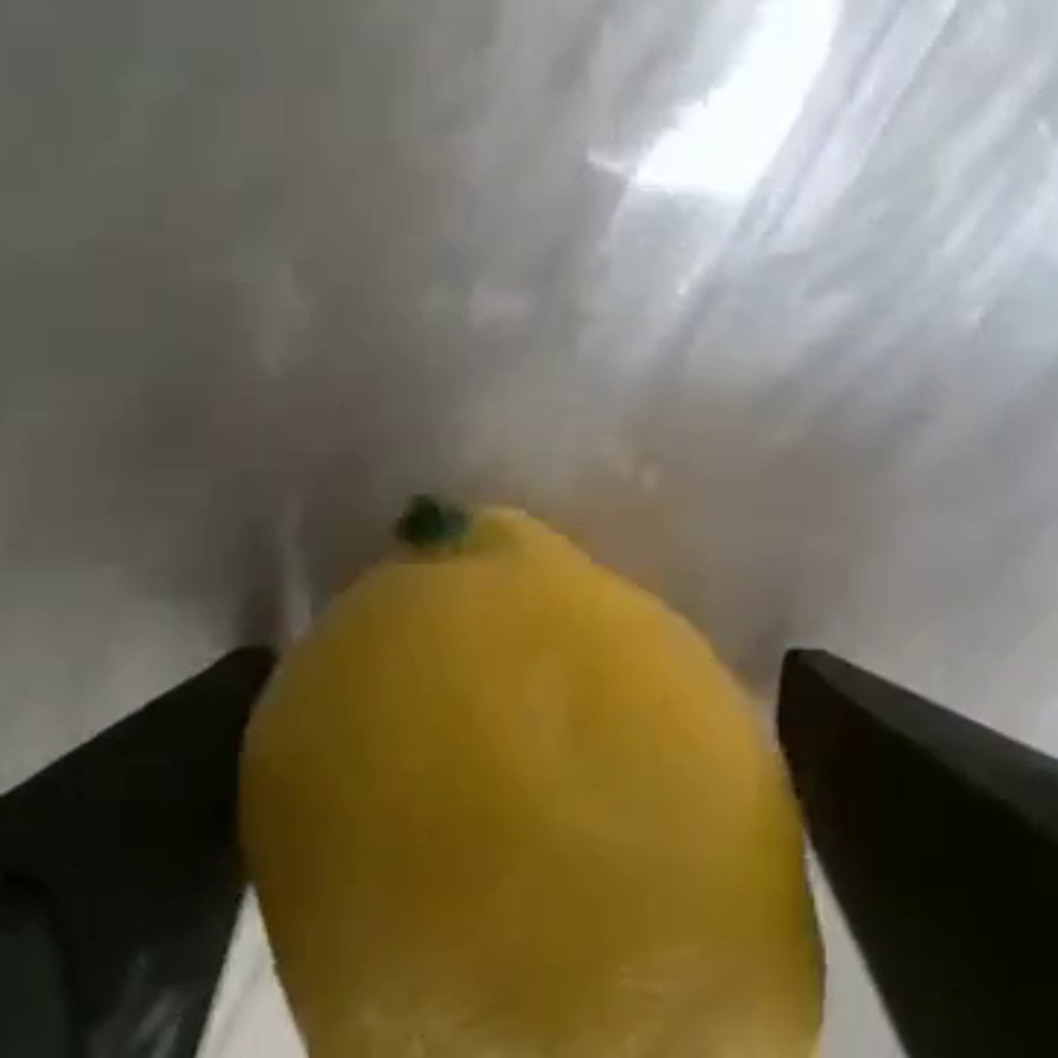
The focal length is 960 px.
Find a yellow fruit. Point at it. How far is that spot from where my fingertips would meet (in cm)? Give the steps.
Where the fingertips would meet: at (529, 698), depth ≈ 10.9 cm
Yellow fruit: at (527, 841), depth ≈ 7.5 cm
Forward = object depth - fingertip depth = 7.5 - 10.9 = -3.4 cm
Right of the fingertips ≈ -0.3 cm
Down from the fingertips ≈ 0.6 cm
Straight-line distance = sqrt(forward^2 + right^2 + down^2) = sqrt((-3.4)^2 + (-0.3)^2 + 0.6^2) = 3.5 cm
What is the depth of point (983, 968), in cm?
7.2
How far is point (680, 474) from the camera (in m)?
0.102
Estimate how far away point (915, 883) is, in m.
0.081
